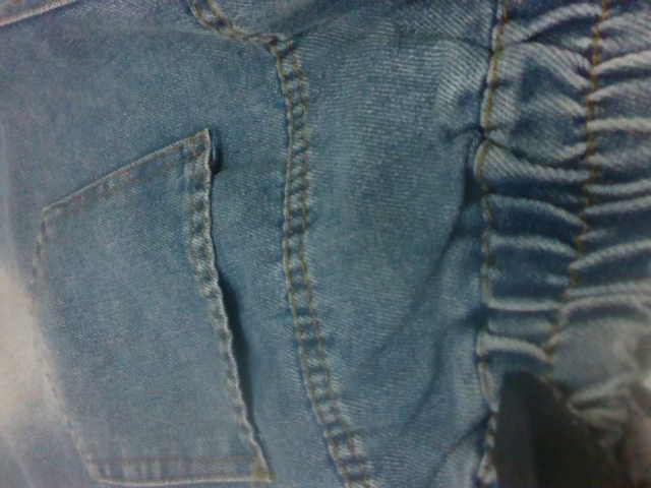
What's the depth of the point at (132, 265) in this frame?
0.219m
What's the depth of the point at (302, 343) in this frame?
0.162m
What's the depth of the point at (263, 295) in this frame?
0.171m
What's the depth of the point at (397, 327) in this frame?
0.146m
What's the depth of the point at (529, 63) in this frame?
0.123m
